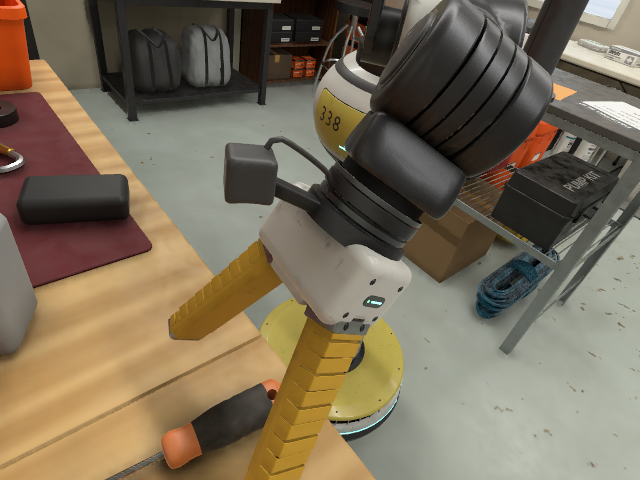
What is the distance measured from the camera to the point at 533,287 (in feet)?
6.101

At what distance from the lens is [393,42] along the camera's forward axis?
292mm

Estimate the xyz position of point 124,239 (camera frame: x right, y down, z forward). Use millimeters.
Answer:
(-233, -1, 491)

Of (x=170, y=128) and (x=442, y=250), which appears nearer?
(x=442, y=250)

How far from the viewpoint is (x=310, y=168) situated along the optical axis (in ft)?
8.522

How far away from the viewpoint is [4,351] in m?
0.351

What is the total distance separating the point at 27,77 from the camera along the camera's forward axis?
0.749m

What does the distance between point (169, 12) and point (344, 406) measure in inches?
120.88

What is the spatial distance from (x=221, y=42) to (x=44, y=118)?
8.155ft

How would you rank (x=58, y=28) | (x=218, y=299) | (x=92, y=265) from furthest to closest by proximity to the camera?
(x=58, y=28) > (x=92, y=265) > (x=218, y=299)

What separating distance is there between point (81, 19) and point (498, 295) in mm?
3011

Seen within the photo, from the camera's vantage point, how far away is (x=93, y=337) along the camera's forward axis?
388mm

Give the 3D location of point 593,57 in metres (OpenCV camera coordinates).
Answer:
(2.029, -1.354, 3.057)

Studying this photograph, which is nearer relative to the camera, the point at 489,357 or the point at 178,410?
the point at 178,410

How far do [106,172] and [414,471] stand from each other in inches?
47.01

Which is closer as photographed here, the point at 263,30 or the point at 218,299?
the point at 218,299

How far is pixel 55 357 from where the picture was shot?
0.366 metres

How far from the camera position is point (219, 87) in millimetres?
3072

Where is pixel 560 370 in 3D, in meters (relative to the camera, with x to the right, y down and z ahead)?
(0.968, 0.525, 1.658)

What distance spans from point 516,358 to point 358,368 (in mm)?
847

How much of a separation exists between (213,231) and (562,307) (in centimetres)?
170.2

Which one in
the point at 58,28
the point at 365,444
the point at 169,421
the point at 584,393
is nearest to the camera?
the point at 169,421

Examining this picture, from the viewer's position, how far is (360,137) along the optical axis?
0.215m
